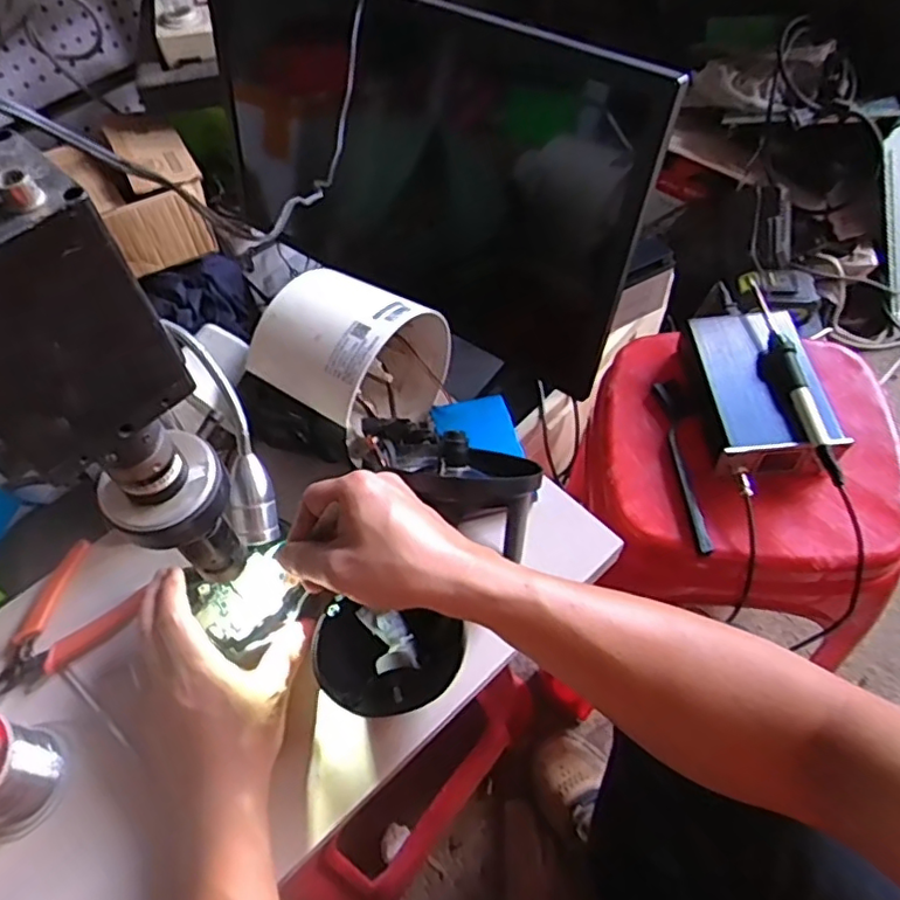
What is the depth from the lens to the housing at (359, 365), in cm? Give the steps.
Opposite edges: (253, 333), (436, 401)
Real size parallel to the image plane ≈ 16.1 cm
Apparent size = √((436 − 253)² + (401 − 333)²) = 195 px
Focal length ≈ 660 px
Depth = focal length × real size ÷ apparent size = 660 × 16.1 ÷ 195 = 54.5 cm
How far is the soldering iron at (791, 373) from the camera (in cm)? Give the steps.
Opposite edges: (753, 280), (834, 486)
Real size parallel to the image plane ≈ 19.4 cm
Apparent size = √((834 − 753)² + (486 − 280)²) = 221 px
Depth = focal length × real size ÷ apparent size = 660 × 19.4 ÷ 221 = 57.9 cm
